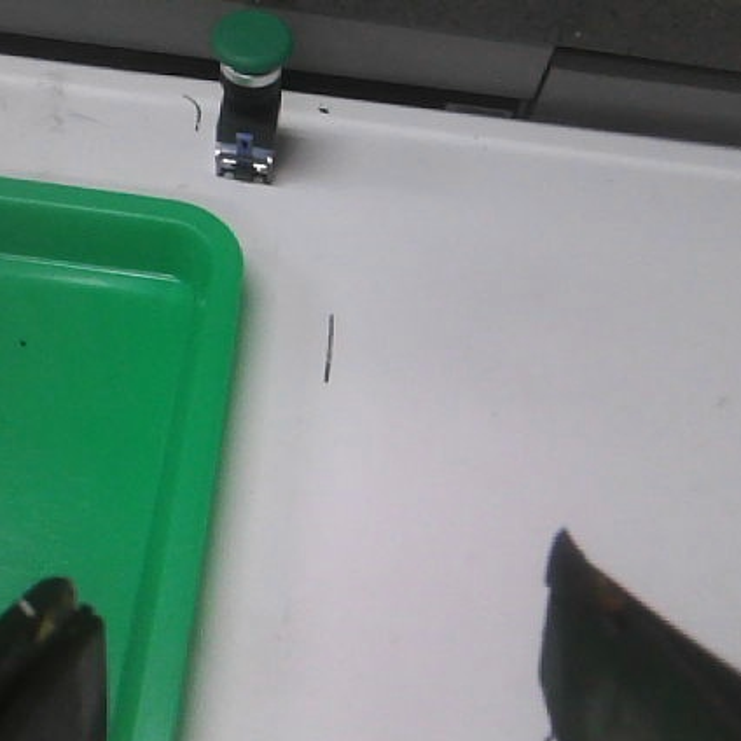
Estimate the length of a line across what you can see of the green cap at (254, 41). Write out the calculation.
Actual span ~ 3.6 cm
Edges: (212, 41), (292, 41)
Span in the image = 292 - 212 = 80 px
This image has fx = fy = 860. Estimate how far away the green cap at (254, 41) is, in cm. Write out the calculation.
Depth = focal length * actual span / span in the image = 860 * 3.6 / 80 = 38.7 cm
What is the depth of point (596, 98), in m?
0.48
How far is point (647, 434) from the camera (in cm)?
39.5
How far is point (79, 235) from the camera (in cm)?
39.6
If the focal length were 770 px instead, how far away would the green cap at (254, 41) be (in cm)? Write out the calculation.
Depth = focal length * actual span / span in the image = 770 * 3.6 / 80 = 34.6 cm
